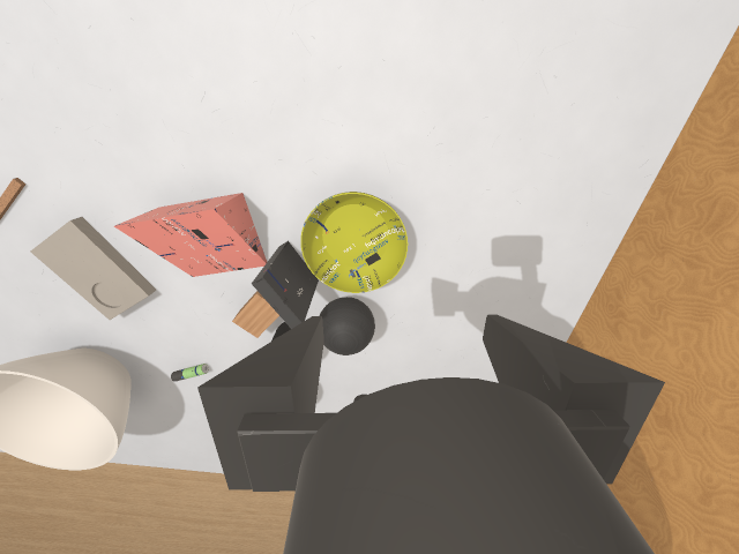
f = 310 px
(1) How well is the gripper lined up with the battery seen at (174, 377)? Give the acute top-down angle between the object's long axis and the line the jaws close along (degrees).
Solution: 18°.
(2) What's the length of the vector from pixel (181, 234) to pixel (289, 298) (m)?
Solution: 0.119 meters.
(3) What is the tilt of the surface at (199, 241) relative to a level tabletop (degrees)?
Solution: 37°.
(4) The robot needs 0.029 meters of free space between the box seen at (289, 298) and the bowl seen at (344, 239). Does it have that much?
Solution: No.
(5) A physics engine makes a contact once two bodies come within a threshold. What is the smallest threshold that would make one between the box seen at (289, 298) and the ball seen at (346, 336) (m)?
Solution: 0.021 meters.
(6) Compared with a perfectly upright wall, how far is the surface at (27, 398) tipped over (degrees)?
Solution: 28°.
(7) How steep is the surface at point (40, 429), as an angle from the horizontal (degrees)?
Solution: 65°.
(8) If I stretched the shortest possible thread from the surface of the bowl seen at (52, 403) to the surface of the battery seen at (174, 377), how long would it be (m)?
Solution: 0.054 meters.
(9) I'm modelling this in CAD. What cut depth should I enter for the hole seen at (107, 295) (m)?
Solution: 0.003 meters.
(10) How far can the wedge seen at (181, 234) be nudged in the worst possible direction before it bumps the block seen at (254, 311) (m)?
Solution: 0.022 meters.
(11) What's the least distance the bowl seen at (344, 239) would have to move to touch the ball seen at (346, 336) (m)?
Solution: 0.011 meters.
